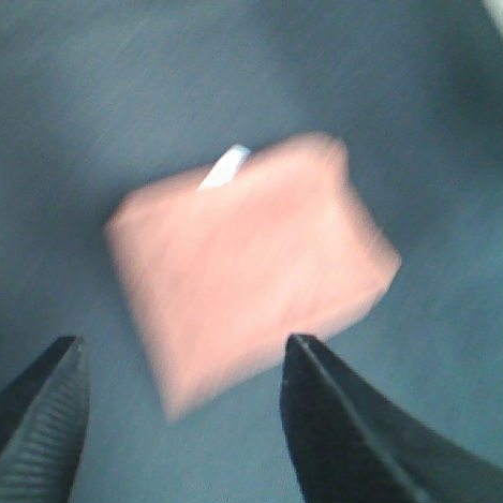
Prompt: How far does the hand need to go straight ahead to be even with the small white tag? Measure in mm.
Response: 277 mm

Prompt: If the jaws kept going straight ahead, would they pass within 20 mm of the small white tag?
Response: No

